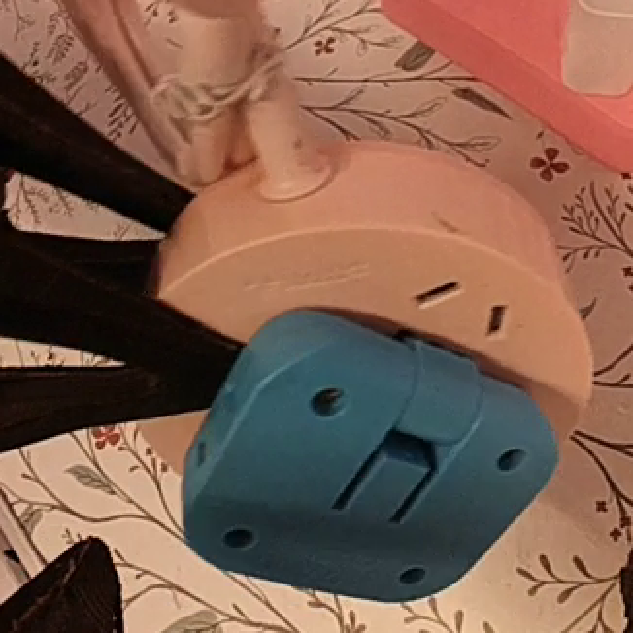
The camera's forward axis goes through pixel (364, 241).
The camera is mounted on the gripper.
quick one: x, y, z of the blue plug from the camera in millimeters? axes x right, y down, z forward.
(0, 38, 111)
